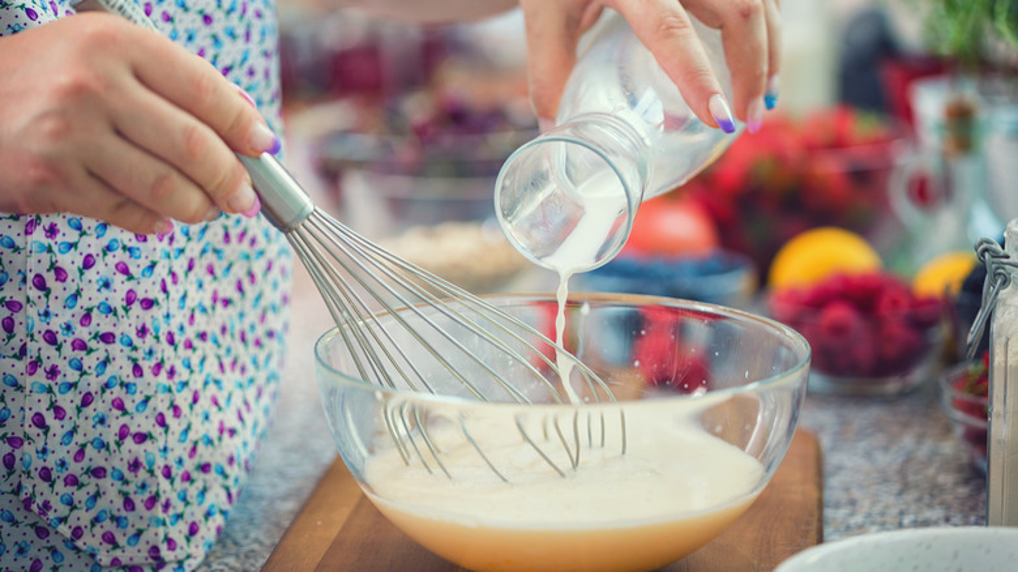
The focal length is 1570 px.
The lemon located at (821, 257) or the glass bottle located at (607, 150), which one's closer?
glass bottle
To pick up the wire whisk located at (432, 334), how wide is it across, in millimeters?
65
